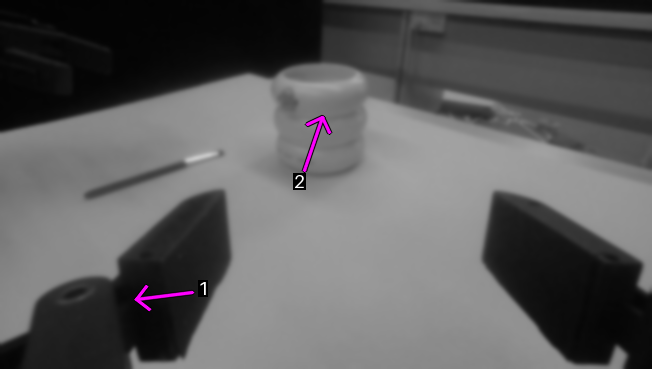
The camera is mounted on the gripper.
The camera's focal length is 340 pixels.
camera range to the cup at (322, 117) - 32.8 cm
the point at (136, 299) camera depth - 6.4 cm
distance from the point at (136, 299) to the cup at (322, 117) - 28.0 cm
